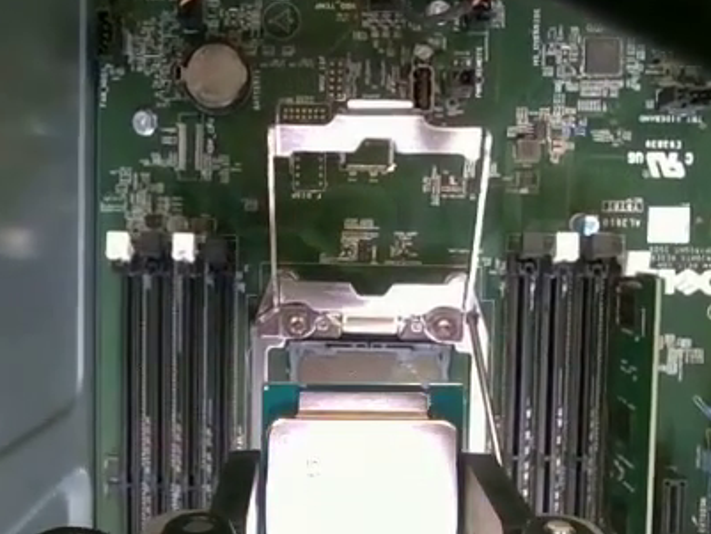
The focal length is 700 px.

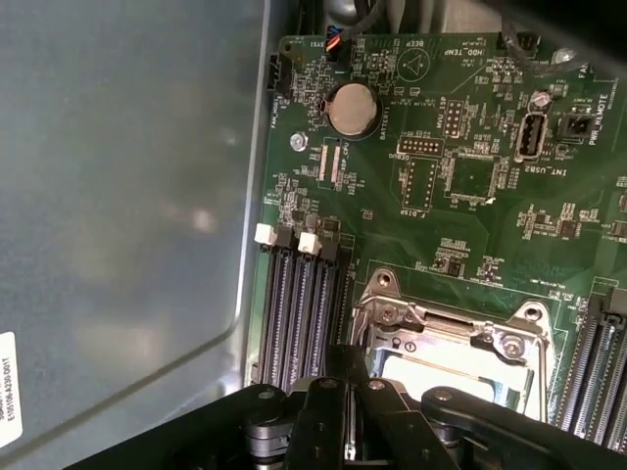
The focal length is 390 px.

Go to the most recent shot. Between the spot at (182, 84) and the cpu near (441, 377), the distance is fourteen centimetres.
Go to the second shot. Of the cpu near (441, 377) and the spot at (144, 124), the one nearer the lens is the spot at (144, 124).
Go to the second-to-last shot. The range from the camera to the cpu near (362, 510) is fifteen centimetres.
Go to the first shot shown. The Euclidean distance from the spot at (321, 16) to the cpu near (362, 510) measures fifteen centimetres.
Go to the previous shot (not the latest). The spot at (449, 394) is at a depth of seventeen centimetres.
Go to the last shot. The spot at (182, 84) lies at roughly thirteen centimetres from the camera.
